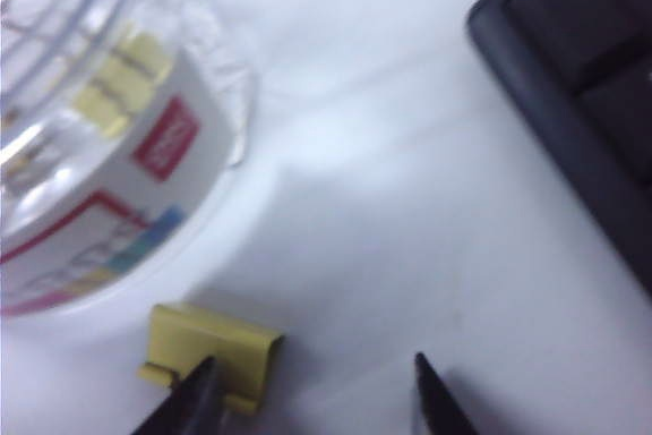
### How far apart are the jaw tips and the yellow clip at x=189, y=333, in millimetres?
28 mm

